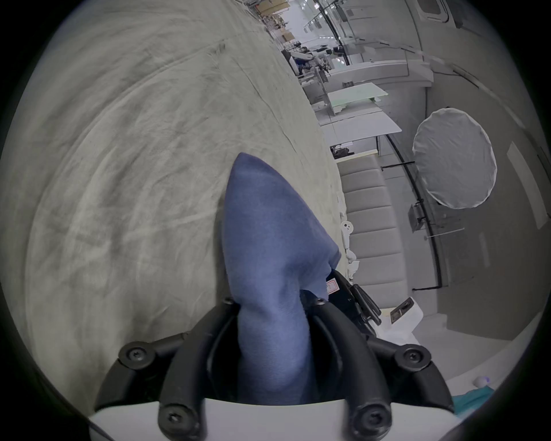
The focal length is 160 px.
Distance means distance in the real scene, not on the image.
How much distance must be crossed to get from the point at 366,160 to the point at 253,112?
1.251 metres

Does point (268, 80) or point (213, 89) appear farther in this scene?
point (268, 80)

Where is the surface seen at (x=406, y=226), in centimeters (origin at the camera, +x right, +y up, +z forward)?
(499.1, -21.8, 494.9)

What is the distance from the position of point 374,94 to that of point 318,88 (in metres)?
1.921

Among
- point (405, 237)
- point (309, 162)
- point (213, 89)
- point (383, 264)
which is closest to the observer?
point (213, 89)

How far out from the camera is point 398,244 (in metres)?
0.795

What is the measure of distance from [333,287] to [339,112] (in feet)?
13.767

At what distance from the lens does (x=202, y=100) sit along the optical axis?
3.56 inches

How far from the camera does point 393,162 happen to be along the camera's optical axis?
21.634ft

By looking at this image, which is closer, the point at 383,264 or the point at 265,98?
the point at 265,98

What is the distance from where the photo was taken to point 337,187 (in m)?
0.873

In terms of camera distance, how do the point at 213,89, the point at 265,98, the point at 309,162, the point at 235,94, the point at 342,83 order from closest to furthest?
the point at 213,89
the point at 235,94
the point at 265,98
the point at 309,162
the point at 342,83

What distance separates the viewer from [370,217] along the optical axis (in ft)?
3.110

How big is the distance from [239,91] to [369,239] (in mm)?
1016

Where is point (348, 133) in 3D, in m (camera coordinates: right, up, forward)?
(1.351, 1.638, 2.575)

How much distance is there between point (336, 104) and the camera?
9.658ft

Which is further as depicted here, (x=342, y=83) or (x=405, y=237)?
(x=405, y=237)

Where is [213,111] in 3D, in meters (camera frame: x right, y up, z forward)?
(-0.048, 0.085, 0.102)

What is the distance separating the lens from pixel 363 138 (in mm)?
2330

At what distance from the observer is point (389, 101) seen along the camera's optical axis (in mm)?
4313

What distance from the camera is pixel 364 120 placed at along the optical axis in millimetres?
2574

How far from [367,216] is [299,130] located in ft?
2.766

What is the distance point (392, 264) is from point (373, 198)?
44.9 centimetres
